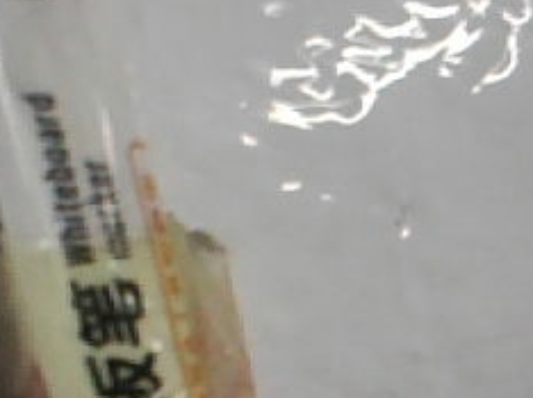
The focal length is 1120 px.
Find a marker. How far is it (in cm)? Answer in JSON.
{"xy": [108, 324], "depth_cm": 10.2}
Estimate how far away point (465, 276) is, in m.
0.154
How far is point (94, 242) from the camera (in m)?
0.101
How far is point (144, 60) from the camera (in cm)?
12.8
